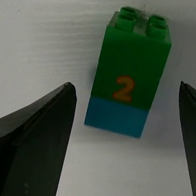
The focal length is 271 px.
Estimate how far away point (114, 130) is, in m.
0.149
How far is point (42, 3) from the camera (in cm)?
15.6
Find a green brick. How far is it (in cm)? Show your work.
Location: (128, 73)
Edges: (101, 48), (164, 66)
Size in pixels = sqrt((164 - 101)**2 + (66 - 48)**2) = 66 px
Physical size ~ 3.2 cm
Distance = focal length * physical size / size in pixels = 271 * 3.2 / 66 = 13.1 cm
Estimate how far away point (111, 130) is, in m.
0.149
